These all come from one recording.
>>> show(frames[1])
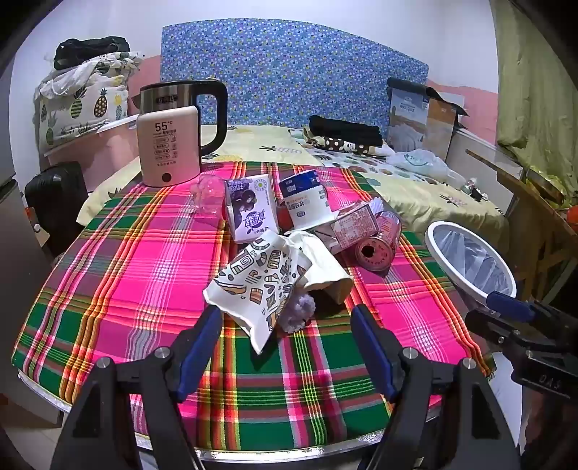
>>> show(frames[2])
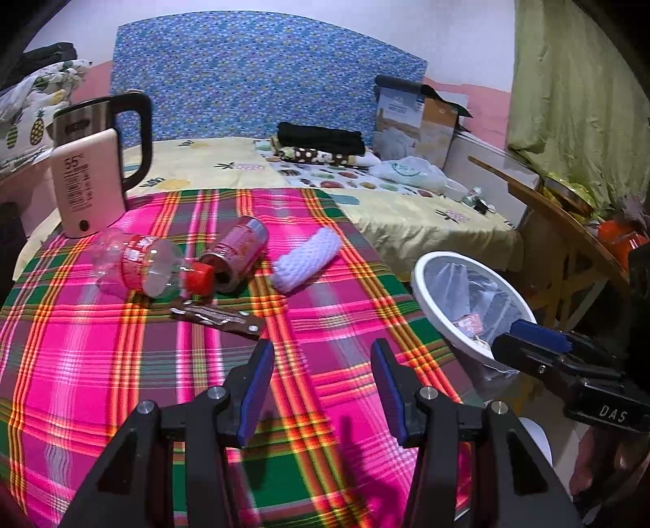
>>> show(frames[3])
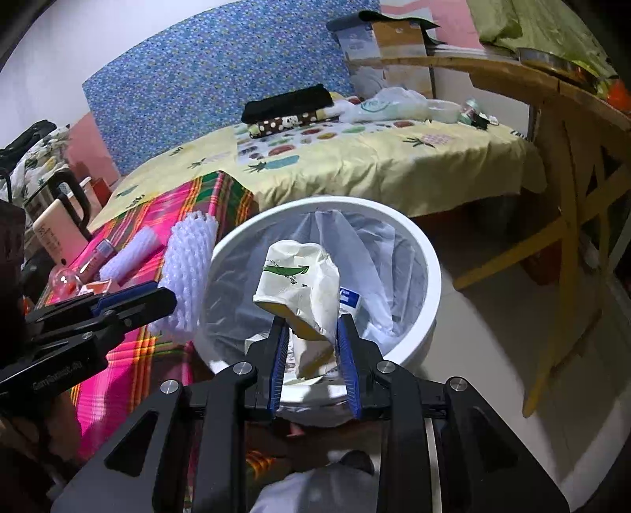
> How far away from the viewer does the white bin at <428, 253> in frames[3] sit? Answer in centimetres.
20.1 centimetres
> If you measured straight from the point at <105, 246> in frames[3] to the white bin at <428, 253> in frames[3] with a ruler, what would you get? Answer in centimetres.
44.4 centimetres
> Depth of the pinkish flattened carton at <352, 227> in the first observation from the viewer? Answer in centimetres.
24.0 centimetres
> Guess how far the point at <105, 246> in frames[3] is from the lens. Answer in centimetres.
29.0 centimetres
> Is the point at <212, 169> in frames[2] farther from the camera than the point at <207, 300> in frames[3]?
yes
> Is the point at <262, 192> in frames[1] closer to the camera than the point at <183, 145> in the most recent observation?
yes
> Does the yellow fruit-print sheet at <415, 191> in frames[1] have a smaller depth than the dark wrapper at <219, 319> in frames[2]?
no
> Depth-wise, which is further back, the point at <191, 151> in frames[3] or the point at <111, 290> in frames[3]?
the point at <191, 151> in frames[3]
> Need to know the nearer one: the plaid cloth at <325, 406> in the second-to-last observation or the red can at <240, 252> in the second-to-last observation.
the plaid cloth
